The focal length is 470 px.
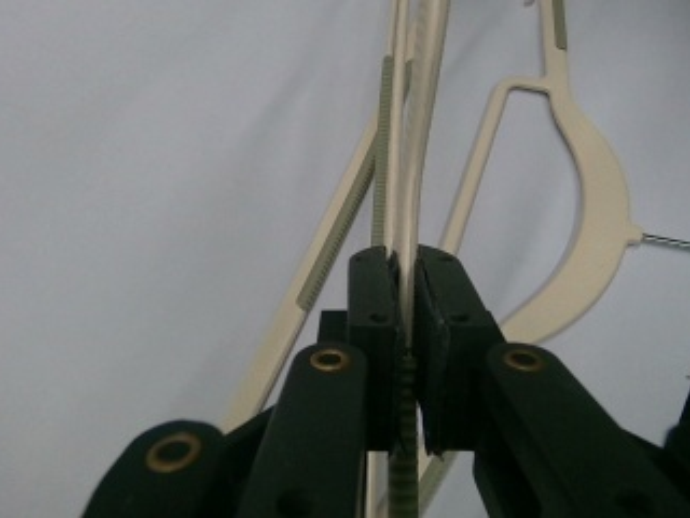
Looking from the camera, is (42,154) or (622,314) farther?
(42,154)

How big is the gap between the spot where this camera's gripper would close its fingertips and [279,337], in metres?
0.090

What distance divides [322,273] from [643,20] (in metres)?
0.219

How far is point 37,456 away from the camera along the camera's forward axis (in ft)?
0.598

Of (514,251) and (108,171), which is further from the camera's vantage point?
(108,171)

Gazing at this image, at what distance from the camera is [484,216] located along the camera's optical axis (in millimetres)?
205

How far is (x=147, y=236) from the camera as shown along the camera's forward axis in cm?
22.3

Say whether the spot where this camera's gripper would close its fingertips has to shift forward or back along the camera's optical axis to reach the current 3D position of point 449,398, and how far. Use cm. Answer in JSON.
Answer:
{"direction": "back", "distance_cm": 3.6}

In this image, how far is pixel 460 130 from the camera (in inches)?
8.99

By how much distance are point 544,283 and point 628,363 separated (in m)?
0.041

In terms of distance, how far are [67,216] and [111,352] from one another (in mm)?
81

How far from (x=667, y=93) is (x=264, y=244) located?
206mm

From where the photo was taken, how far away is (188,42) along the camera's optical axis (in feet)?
0.936

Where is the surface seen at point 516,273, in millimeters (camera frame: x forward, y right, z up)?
(192, 71, -6)

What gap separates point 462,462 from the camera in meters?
0.163

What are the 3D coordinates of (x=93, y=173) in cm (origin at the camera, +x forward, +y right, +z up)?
(24.6, -13.2, 4.5)

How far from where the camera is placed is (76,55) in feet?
0.964

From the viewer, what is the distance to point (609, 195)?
20.0cm

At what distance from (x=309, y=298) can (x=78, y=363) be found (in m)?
0.101

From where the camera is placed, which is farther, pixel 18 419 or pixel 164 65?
pixel 164 65

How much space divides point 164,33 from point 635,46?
270 millimetres

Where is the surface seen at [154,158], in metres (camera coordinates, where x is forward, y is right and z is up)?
(0.246, -0.100, 0.052)

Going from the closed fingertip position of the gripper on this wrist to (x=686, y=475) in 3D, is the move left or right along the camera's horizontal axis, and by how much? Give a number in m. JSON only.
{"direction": "right", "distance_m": 0.028}

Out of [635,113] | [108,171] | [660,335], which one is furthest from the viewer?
[108,171]

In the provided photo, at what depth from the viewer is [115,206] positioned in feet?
0.770

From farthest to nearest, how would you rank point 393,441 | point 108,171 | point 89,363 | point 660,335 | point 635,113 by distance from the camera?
point 108,171, point 635,113, point 89,363, point 660,335, point 393,441

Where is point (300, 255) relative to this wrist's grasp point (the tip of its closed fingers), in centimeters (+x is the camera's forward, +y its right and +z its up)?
(9.5, -3.1, 0.9)
